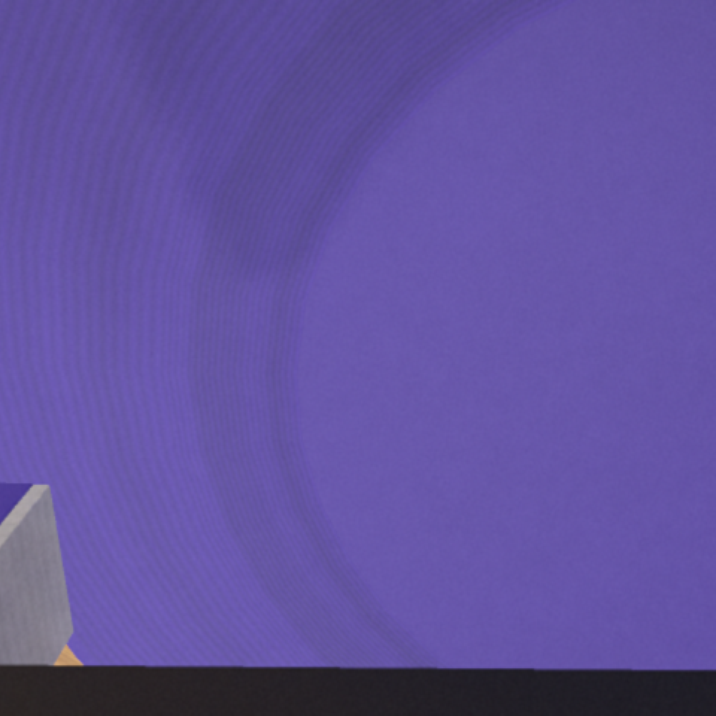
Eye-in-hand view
The surface at x=75, y=136 is positioned to the gripper's left.
The surface at x=224, y=631 is positioned to the gripper's left.
The plate at x=509, y=312 is located 0.04 m from the end effector's fingertips.
For the fingertips to be even with the surface at x=224, y=631, the arm must advance 0.04 m.
Along the tool axis, the surface at x=75, y=136 sits beyond the tool tip by 0.02 m.
The up/down offset of the surface at x=75, y=136 from the tool axis, in the gripper's frame, is 0.05 m up.
